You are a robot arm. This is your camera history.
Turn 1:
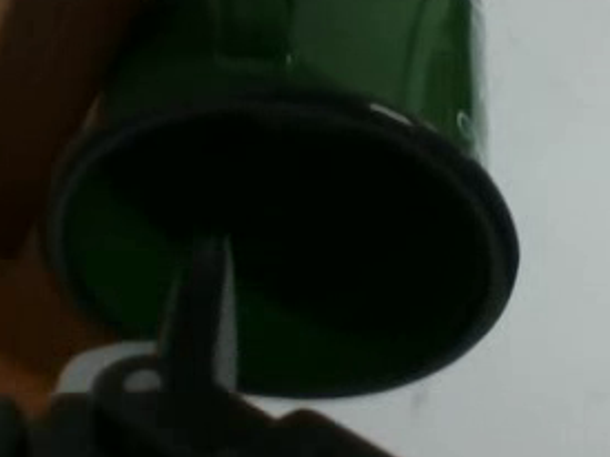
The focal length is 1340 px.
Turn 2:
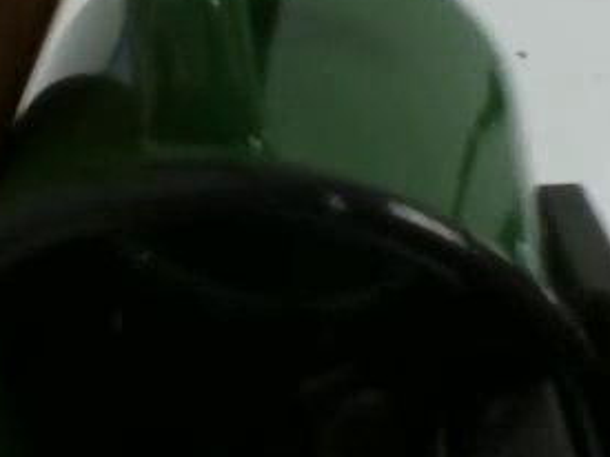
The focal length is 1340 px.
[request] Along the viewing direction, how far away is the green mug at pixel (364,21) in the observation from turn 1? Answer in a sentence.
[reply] I'd say 246 millimeters.
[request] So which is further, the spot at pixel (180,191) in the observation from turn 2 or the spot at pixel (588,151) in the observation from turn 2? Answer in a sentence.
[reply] The spot at pixel (588,151) in the observation from turn 2 is further.
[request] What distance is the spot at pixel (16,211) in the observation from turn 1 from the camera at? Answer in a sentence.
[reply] The camera is 302 millimeters from the spot at pixel (16,211) in the observation from turn 1.
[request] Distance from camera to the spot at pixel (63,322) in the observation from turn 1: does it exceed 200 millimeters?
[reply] Yep
